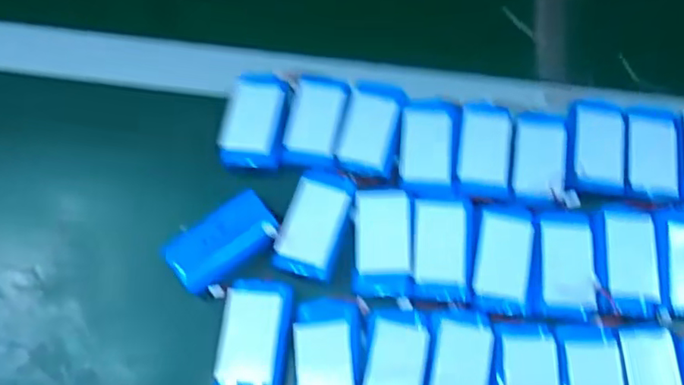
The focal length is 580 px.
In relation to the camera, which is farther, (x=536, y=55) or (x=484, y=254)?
(x=536, y=55)

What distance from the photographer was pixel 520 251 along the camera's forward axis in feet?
1.139

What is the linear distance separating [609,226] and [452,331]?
4.75 inches

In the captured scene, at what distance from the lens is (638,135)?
0.370 meters

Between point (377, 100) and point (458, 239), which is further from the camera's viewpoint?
point (377, 100)

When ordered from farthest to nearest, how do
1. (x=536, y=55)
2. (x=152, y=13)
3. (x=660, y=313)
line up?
(x=152, y=13) > (x=536, y=55) > (x=660, y=313)

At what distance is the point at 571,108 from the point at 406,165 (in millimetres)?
121

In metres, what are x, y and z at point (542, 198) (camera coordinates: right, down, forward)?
(0.129, 0.004, 0.365)

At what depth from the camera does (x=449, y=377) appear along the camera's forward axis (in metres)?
0.328

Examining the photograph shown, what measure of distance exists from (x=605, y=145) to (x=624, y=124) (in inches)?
0.81

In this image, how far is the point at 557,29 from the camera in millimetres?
443

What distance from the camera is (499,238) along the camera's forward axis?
0.353 metres

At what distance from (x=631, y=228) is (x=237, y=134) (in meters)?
0.260

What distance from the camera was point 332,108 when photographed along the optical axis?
1.295ft

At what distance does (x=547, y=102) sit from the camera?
15.77 inches

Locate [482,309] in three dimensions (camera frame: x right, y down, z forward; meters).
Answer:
(0.084, 0.070, 0.342)

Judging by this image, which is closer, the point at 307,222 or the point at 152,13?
the point at 307,222

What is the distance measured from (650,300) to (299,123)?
0.247 metres

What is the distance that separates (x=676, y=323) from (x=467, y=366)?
129 millimetres

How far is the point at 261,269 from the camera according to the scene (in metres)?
0.371

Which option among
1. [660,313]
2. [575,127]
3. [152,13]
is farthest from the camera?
[152,13]

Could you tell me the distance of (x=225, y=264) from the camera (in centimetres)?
37.0

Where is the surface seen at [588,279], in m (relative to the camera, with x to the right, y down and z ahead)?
(0.148, 0.052, 0.337)
